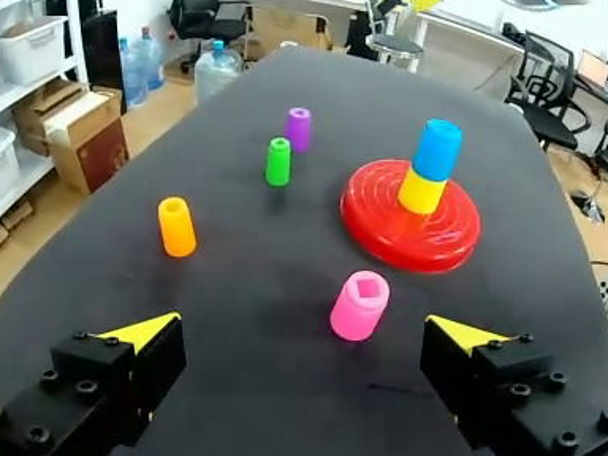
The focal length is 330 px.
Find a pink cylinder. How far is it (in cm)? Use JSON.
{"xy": [360, 306], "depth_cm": 24.0}
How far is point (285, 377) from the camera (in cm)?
23.4
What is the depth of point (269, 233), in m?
0.352
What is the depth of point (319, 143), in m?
0.506
